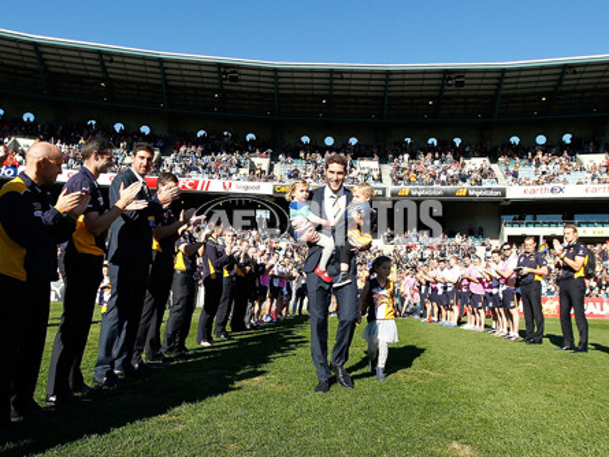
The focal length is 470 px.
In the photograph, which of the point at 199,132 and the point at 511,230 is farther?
the point at 199,132

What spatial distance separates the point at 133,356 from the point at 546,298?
19.8m

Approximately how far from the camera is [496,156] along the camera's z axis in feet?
126

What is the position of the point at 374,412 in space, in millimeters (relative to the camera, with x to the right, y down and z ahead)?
(556, 1459, 3725)

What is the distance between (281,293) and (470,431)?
12.6 meters

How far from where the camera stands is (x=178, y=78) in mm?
36403

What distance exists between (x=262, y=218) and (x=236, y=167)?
438 centimetres

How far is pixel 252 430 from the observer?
3250 mm

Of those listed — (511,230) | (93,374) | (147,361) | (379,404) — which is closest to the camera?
(379,404)

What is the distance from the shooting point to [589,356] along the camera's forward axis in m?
7.28

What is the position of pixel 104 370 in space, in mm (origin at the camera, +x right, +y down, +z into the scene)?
(-1943, 1378, 4654)

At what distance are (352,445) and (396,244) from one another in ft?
98.1

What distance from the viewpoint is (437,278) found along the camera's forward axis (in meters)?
14.9

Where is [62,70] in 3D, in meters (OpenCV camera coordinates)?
(-17.84, -11.67, 35.06)

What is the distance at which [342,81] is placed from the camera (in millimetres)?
36197

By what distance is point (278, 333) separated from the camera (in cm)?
1001

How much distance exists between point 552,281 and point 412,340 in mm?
18456

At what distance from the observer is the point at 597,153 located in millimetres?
36200

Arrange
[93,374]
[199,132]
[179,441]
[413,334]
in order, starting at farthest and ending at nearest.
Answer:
1. [199,132]
2. [413,334]
3. [93,374]
4. [179,441]

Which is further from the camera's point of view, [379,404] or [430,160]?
[430,160]

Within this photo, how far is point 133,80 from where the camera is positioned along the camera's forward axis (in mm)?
36229

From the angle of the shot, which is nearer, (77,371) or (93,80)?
(77,371)

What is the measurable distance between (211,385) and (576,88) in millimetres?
39191
